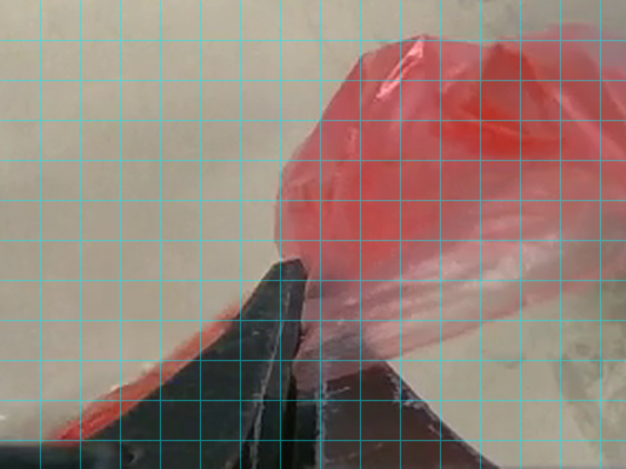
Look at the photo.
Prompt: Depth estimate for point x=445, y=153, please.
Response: 15.3 cm.

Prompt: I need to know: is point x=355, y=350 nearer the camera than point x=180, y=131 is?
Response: Yes.

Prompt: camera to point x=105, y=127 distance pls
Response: 43.7 cm.

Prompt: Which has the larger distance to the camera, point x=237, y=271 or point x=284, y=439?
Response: Point x=237, y=271.

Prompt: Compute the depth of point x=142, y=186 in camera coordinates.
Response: 43.3 cm.

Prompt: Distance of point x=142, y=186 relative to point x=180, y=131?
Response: 4.2 cm.

